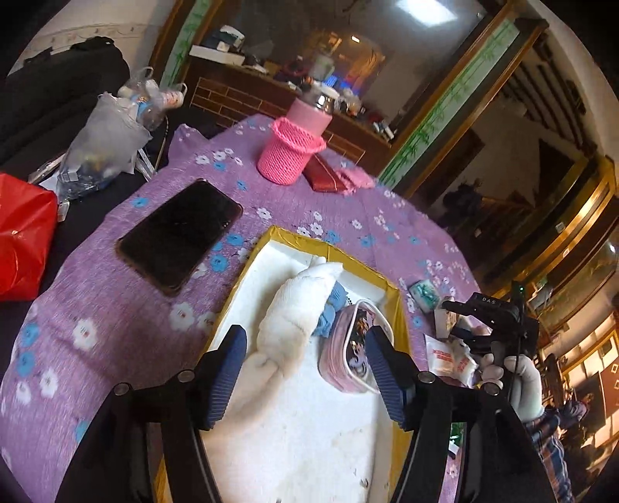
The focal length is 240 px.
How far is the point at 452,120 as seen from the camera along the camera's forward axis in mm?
1016

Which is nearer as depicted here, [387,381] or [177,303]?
[387,381]

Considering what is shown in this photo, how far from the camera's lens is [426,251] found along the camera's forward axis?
0.571m

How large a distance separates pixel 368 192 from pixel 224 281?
1.588 ft

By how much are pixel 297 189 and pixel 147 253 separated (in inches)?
11.52

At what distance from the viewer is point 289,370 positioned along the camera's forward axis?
176 millimetres

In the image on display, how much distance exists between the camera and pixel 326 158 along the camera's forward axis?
553 mm

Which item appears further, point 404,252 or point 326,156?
point 326,156

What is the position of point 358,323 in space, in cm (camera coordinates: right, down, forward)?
(5.3, 5.7, 23.1)

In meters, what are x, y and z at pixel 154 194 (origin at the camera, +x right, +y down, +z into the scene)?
(-0.176, -0.085, 0.226)

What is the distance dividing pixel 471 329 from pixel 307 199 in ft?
1.348

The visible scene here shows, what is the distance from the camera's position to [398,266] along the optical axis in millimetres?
426

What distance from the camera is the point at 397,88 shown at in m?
0.967

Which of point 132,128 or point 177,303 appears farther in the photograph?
point 132,128

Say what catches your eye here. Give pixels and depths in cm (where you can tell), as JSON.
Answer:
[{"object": "blue cloth", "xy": [329, 313], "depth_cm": 22.8}, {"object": "knitted sleeve", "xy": [290, 151], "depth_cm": 34.4}, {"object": "red pouch", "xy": [325, 174], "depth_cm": 46.4}, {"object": "yellow-edged box", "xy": [399, 310], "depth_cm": 27.7}, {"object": "black phone", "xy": [178, 236], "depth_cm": 21.2}, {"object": "red bag", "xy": [23, 240]}]

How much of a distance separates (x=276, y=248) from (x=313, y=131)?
0.202 m

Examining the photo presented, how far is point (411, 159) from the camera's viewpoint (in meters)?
1.262

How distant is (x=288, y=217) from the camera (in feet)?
1.135
